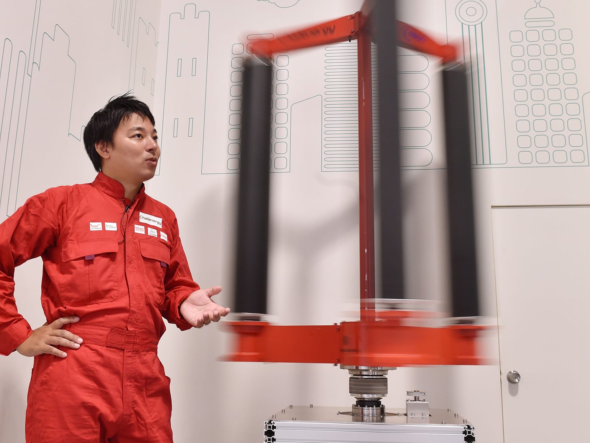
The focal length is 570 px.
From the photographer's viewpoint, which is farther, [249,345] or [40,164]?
[40,164]

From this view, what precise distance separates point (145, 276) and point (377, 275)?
707 mm

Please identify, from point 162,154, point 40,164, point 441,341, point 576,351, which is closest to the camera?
point 441,341

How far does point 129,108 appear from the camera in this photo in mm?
1910

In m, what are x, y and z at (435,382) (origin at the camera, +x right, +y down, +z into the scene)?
(0.64, 0.74, 2.59)

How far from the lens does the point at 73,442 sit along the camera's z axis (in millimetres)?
1483

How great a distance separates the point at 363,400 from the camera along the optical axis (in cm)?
179

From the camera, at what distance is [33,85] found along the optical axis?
6.87 ft

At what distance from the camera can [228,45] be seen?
122 inches

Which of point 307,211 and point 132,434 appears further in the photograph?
point 307,211

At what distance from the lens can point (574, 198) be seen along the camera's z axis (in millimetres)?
2667

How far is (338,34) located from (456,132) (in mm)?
603

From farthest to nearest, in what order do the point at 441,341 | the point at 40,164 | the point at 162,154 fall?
the point at 162,154 → the point at 40,164 → the point at 441,341

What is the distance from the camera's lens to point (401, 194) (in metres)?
1.62

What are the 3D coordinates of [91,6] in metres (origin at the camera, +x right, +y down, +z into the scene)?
(-0.91, -0.96, 2.56)

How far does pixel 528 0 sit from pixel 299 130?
1378 mm

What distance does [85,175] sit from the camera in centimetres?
245

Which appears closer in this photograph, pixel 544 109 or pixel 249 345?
pixel 249 345

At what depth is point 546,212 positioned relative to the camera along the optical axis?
267 centimetres

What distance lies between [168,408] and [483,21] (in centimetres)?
243

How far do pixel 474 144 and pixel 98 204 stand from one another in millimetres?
1459

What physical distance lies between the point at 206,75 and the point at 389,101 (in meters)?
1.69

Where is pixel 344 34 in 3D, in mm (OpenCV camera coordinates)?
(192, -726, 2195)
